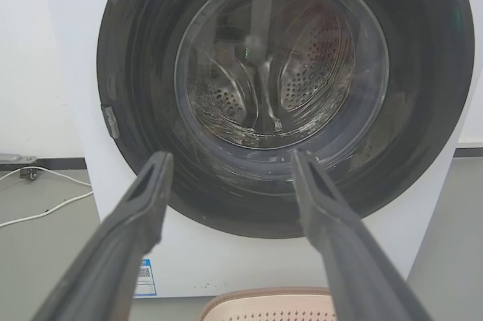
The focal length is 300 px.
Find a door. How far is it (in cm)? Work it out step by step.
Position in the image: (420, 51)
Opposite edges: (98, 83), (469, 83)
Apparent span = 469 - 98 = 371 px
Real span: about 49.4 cm
Distance = focal length * real span / apparent span = 300 * 49.4 / 371 = 39.9 cm
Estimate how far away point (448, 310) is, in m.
0.635
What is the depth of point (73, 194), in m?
1.040
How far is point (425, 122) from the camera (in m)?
0.425
